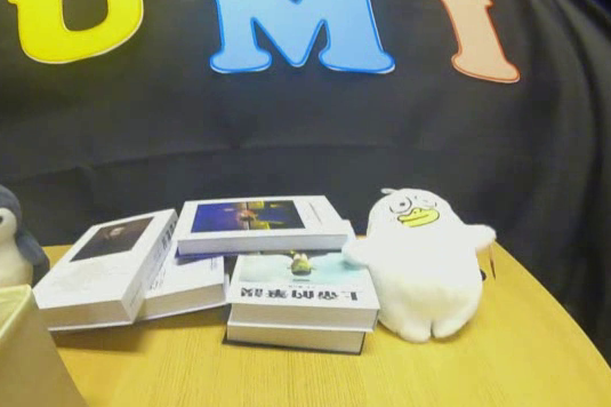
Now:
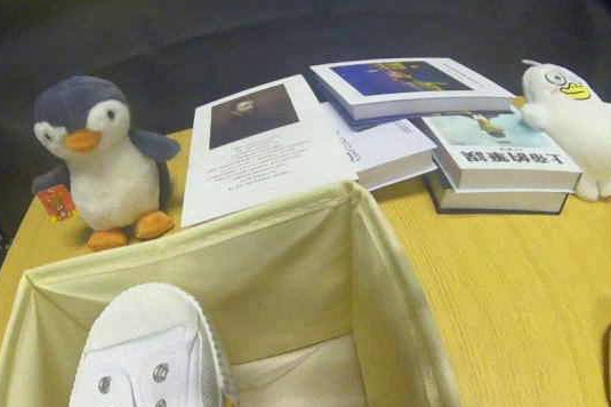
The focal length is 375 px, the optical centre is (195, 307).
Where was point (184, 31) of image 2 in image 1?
[119, 154]
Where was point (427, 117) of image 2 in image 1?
[244, 255]
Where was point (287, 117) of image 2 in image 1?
[128, 246]
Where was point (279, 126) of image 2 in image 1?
[117, 252]
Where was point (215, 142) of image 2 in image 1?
[77, 256]
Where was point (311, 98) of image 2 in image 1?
[158, 232]
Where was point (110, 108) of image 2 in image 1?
[0, 214]
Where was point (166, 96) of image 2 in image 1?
[90, 206]
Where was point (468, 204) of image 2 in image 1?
[245, 337]
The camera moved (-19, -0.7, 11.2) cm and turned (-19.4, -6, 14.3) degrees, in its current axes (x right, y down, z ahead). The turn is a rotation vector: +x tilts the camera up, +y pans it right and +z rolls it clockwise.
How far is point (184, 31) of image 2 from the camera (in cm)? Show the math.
Same point in image 1: (119, 154)
Lens distortion: too large to triangulate
Estimated depth ≈ 47.4 cm
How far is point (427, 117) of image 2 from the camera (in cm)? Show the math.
Same point in image 1: (244, 255)
Lens distortion: too large to triangulate
Estimated depth ≈ 31.0 cm
